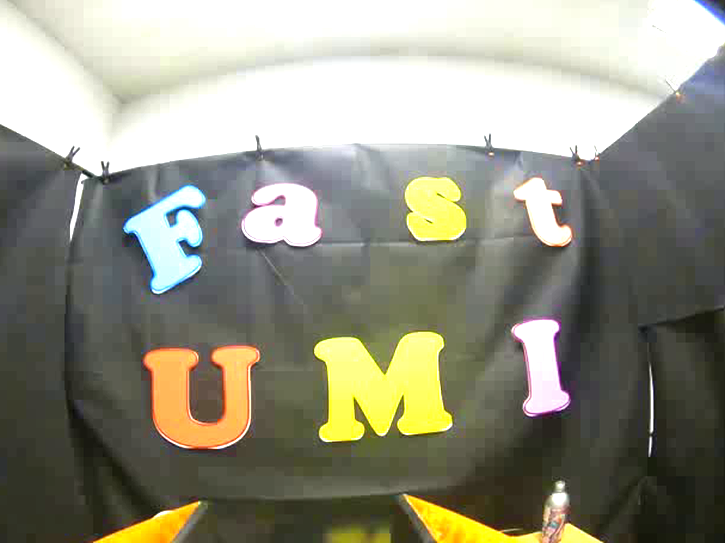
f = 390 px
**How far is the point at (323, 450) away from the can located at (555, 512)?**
Approximately 0.564m.

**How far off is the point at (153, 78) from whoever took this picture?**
I'd estimate 1.717m.

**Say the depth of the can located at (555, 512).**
I'd say 0.571m.

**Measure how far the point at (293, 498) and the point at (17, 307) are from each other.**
~0.850m

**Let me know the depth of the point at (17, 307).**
Maybe 0.621m.

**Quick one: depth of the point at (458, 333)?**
The point at (458, 333) sits about 0.932m away.

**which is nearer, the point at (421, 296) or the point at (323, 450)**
It's the point at (323, 450).

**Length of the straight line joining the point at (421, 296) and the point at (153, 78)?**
I get 2.050m.

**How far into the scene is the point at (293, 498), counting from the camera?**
Depth: 0.719m.

